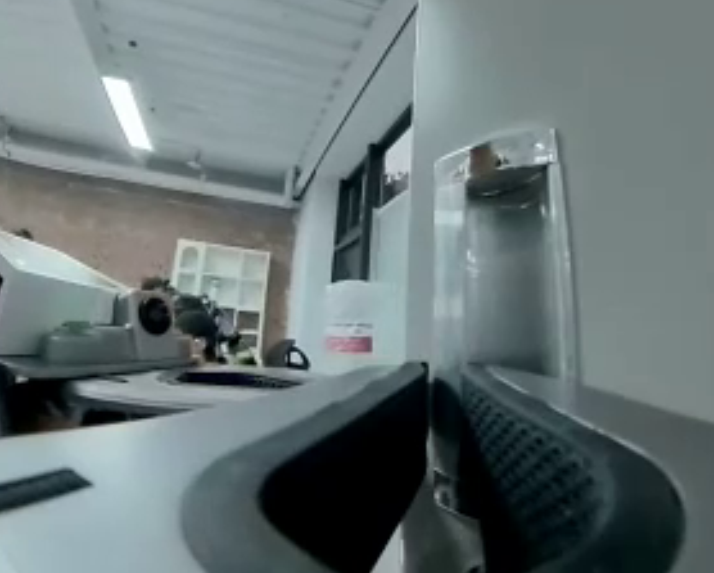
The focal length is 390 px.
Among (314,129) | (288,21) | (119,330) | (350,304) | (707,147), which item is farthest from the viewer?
(314,129)

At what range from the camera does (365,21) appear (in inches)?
77.26

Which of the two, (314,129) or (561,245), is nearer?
(561,245)

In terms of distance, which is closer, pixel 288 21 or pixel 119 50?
pixel 288 21

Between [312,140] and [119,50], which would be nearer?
[119,50]

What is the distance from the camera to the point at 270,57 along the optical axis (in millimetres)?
2403

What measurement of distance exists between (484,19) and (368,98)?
2555 millimetres

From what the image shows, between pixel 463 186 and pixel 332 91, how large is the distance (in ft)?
9.914

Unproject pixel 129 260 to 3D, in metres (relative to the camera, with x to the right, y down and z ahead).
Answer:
(-2.447, -0.174, 4.127)

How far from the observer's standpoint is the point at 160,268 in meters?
4.187

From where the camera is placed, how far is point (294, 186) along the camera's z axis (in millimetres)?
4400

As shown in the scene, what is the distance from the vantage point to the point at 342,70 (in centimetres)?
248.2

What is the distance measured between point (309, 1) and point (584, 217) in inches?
93.42

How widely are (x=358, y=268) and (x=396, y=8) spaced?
1936mm

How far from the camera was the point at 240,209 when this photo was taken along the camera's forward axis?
4.389 m

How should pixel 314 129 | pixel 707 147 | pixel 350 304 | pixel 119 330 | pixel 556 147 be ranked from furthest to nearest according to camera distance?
pixel 314 129
pixel 350 304
pixel 119 330
pixel 556 147
pixel 707 147

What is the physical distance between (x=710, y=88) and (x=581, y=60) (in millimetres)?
38

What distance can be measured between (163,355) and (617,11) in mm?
220

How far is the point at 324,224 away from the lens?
3826mm

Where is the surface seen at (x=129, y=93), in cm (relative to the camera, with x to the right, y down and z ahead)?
(-167.8, -123.8, 244.5)

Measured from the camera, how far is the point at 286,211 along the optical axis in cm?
449.2

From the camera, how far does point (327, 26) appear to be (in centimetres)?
204.2

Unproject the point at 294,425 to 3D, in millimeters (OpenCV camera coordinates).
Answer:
(-13, 28, 81)
